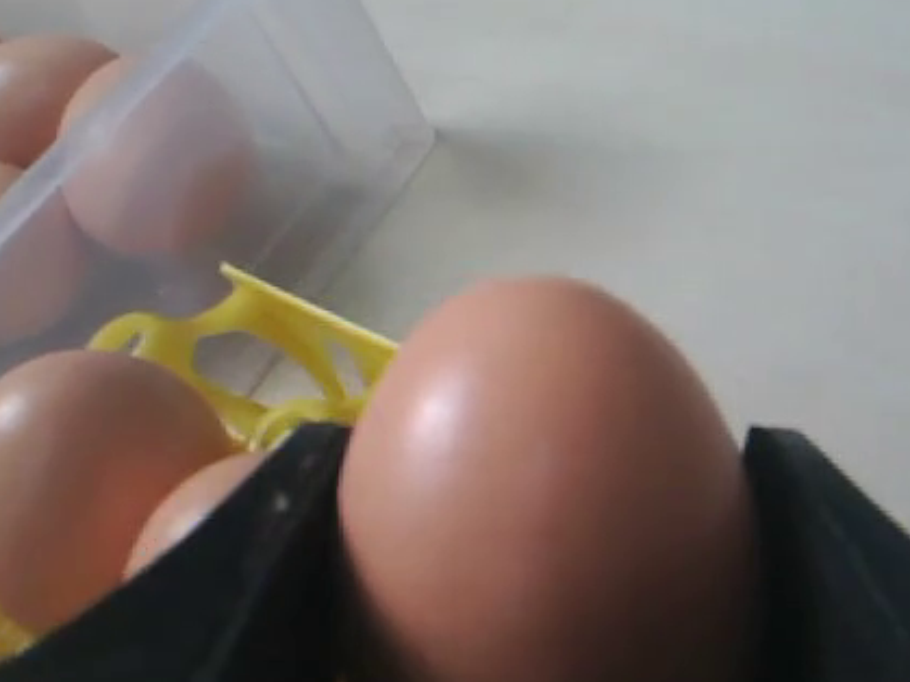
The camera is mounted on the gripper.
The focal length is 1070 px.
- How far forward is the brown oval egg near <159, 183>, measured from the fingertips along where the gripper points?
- About 11.2 cm, forward only.
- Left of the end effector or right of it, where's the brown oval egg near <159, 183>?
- Left!
